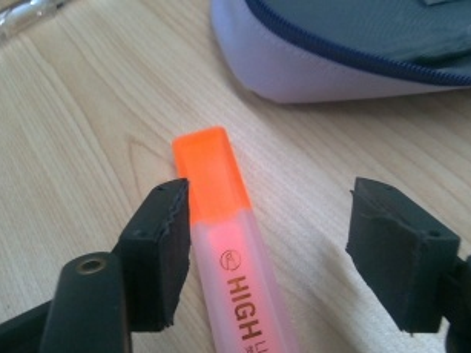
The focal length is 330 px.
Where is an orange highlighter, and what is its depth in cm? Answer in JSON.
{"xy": [255, 338], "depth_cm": 9.8}
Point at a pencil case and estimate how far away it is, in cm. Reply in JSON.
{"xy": [324, 49], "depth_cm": 11.9}
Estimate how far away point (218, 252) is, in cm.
11.2
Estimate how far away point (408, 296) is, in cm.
6.9
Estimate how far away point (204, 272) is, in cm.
11.1
